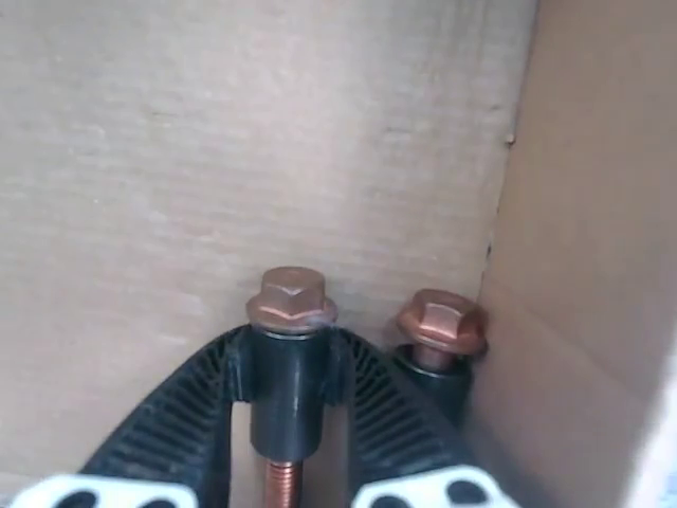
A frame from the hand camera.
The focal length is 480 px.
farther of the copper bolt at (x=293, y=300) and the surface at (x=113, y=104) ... The surface at (x=113, y=104).
